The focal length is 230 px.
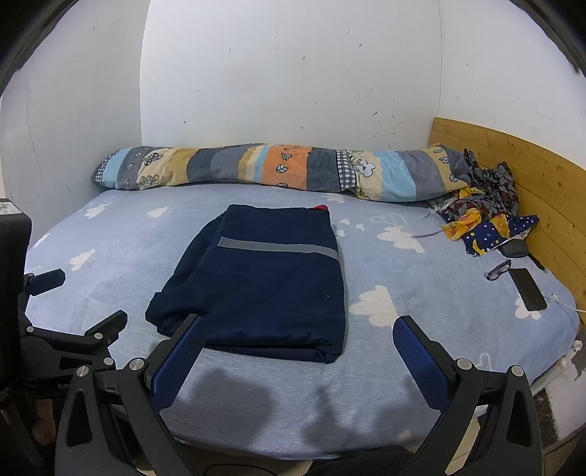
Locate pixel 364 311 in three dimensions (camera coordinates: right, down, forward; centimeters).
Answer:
(11.0, 9.6, 34.6)

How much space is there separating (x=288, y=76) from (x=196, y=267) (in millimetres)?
1186

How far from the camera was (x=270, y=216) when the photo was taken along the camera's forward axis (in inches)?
18.53

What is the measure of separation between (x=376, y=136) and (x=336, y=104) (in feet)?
0.983

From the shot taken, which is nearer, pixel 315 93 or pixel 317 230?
pixel 317 230

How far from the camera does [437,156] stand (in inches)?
27.05

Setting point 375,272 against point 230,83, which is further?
point 230,83

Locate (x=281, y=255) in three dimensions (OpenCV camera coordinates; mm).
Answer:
(-23, 5, 366)

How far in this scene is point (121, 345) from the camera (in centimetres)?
22.9

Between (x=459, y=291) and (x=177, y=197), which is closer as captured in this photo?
(x=459, y=291)

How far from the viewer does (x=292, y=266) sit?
0.349 metres

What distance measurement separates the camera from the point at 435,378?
0.214ft

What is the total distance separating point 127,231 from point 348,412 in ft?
1.975

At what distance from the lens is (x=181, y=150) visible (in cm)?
80.7

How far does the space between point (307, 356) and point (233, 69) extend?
1386 mm

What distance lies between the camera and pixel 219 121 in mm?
1100

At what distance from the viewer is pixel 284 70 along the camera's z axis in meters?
0.951

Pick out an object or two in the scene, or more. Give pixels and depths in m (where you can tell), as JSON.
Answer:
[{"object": "long patchwork bolster", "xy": [278, 172], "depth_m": 0.764}, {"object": "phone", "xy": [529, 289]}, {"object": "wooden headboard", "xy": [513, 165]}]
